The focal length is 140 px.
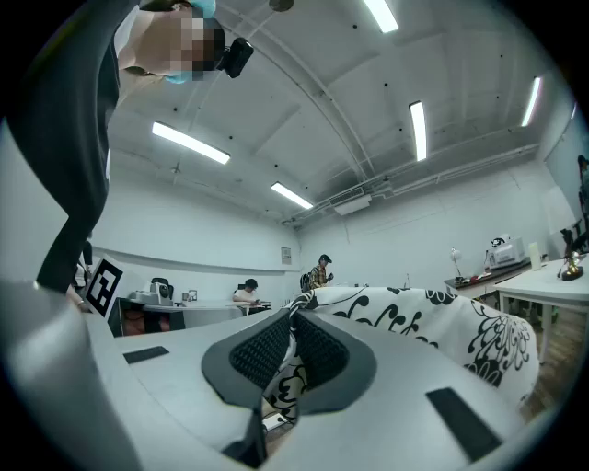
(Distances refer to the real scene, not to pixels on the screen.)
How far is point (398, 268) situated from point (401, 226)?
1040mm

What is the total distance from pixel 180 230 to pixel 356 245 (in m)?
4.281

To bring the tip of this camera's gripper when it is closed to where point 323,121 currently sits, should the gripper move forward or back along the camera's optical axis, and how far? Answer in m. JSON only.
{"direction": "forward", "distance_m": 1.865}

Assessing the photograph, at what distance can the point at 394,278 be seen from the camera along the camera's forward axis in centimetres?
287.4

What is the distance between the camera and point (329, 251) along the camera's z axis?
420.7 centimetres

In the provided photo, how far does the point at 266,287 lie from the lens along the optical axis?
361.7 centimetres

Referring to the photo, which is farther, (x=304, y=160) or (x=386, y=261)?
(x=386, y=261)

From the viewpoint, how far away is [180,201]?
2.416 metres

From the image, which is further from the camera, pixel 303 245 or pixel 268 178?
pixel 303 245

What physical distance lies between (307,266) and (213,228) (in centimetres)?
313.0

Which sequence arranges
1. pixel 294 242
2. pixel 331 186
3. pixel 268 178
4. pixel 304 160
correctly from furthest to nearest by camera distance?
pixel 294 242 → pixel 331 186 → pixel 268 178 → pixel 304 160

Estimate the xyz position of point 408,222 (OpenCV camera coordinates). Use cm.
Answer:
(284.8, -41.7, 287.5)

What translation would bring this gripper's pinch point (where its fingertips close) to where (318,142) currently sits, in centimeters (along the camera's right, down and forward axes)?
(49.1, -194.3, 225.2)

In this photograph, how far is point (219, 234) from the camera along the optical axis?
2951 millimetres

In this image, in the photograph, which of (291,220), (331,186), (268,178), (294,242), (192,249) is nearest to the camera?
(192,249)

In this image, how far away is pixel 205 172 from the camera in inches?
99.16

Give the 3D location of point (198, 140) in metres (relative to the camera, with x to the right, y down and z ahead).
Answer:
(-1.325, -1.367, 1.448)

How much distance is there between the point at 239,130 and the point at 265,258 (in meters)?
3.032

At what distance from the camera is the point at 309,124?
202.2cm

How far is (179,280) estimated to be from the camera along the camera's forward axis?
2.159 m

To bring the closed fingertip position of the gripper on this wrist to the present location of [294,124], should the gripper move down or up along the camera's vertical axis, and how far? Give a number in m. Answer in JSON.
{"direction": "up", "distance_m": 2.041}

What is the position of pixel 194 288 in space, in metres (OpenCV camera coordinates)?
(-1.981, 0.989, 2.329)

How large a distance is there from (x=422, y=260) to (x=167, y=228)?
549.6 centimetres

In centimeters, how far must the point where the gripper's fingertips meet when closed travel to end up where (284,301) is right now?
426.8

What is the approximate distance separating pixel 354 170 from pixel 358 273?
266.6 centimetres

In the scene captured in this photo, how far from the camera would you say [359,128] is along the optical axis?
2.130 meters

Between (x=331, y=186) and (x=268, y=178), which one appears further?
(x=331, y=186)
